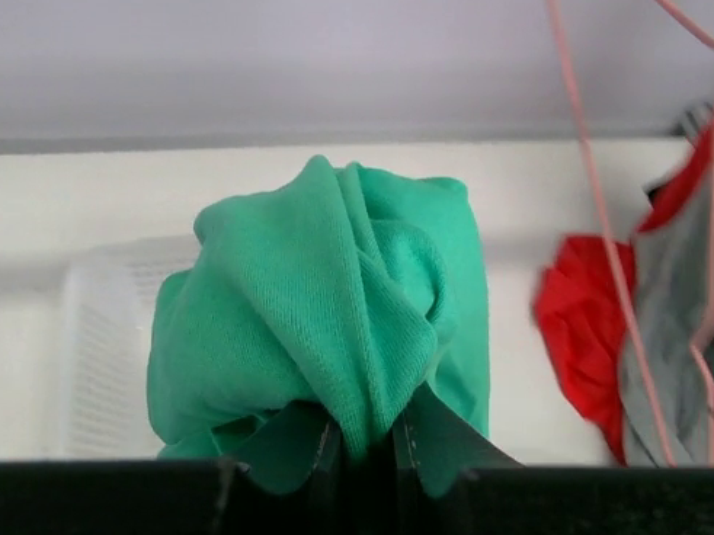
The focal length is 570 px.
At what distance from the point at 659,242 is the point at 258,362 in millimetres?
585

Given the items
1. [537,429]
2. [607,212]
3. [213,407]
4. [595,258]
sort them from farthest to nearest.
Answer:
[607,212] > [595,258] > [537,429] > [213,407]

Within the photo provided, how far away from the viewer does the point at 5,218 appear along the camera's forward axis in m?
0.639

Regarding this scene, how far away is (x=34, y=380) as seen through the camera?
1.837 ft

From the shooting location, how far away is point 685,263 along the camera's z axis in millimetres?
558

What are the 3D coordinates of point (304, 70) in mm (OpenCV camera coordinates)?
(-59, -225, 663)

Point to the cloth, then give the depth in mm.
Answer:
(332, 311), 105 mm

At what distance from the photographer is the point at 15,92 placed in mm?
640

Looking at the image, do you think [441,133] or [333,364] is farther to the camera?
[441,133]

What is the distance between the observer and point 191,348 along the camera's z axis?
0.123 m

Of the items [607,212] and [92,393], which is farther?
[607,212]

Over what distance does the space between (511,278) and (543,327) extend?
0.239 ft

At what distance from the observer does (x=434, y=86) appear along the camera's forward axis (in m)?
0.709

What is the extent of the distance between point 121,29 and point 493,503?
657 mm

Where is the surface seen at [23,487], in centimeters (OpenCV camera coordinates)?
(-2.0, 1.3, 3.4)

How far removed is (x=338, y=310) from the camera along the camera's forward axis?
10.5cm

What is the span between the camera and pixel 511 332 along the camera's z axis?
0.642 metres

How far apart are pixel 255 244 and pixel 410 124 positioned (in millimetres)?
677
